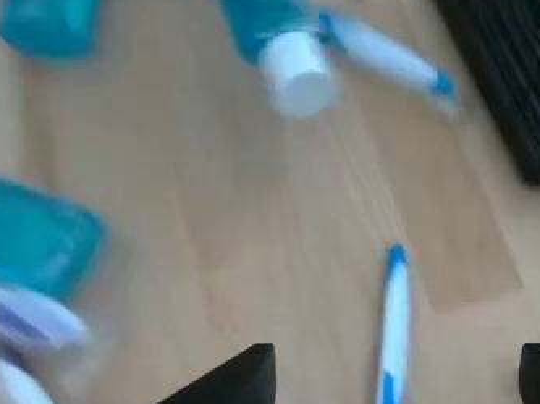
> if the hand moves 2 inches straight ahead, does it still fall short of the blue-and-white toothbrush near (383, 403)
yep
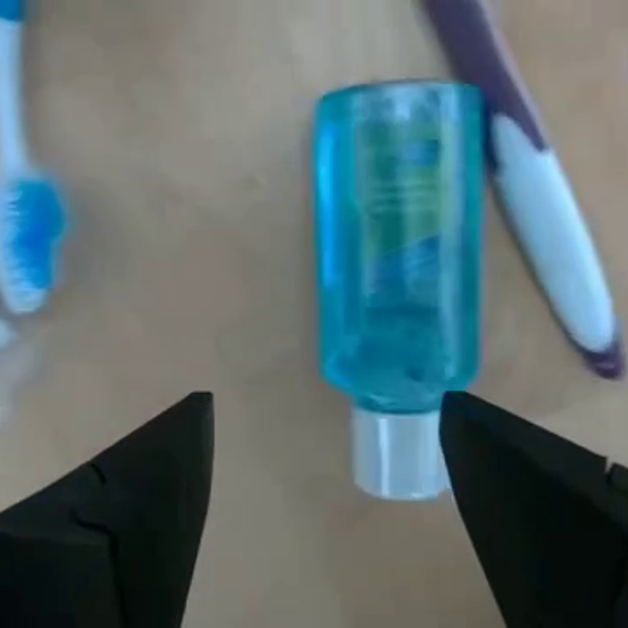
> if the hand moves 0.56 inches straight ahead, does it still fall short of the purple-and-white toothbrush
yep
